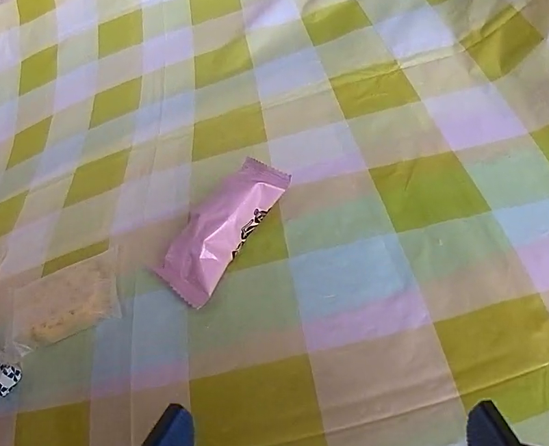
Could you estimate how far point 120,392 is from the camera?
18.3cm

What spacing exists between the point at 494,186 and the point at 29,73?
1.686ft

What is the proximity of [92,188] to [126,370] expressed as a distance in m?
0.173

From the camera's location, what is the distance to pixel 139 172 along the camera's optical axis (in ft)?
1.013

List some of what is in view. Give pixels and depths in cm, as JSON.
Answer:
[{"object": "pink sachet", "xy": [224, 230], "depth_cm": 21.3}]

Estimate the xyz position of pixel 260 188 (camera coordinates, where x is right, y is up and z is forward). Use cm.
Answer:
(-0.7, 1.8, 22.1)

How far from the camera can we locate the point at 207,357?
7.33 inches

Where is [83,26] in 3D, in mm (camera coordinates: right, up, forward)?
(-238, 250, 443)

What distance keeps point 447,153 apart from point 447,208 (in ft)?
0.157

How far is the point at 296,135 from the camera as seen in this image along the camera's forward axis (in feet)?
0.956

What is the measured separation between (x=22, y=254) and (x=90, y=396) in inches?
6.09

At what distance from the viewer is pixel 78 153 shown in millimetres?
361

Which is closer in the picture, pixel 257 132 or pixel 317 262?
pixel 317 262

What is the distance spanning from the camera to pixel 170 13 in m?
0.436

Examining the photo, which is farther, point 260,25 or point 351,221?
point 260,25

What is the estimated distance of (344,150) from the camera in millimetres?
268

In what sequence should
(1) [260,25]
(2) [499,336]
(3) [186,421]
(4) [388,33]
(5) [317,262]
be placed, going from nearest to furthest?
(3) [186,421] < (2) [499,336] < (5) [317,262] < (4) [388,33] < (1) [260,25]

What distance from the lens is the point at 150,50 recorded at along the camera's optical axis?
0.422 metres
